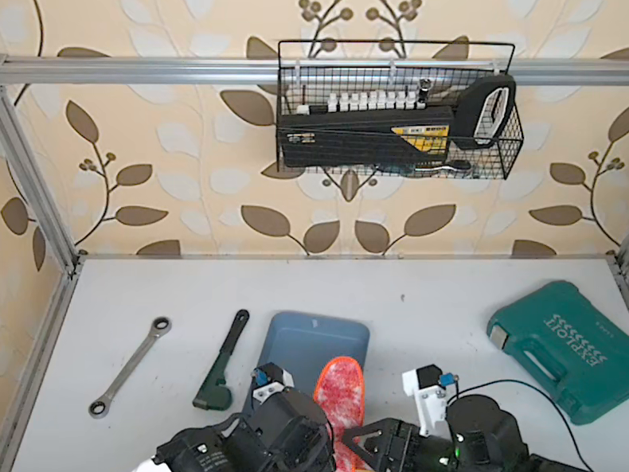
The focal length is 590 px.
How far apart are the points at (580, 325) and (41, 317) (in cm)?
104.3
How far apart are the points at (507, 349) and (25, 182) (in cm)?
94.2
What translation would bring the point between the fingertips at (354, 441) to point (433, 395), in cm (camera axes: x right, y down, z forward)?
9.5, -6.7, -4.5
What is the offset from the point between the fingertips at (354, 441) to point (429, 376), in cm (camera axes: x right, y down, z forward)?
9.1, -9.0, -4.0
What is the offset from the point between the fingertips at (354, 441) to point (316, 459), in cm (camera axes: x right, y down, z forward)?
-5.2, -2.1, -18.5
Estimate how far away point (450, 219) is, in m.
1.189
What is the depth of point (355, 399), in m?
0.787
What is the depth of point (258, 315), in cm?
112.6
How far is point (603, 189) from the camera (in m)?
1.124
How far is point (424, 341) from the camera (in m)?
1.091
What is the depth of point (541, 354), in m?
1.036
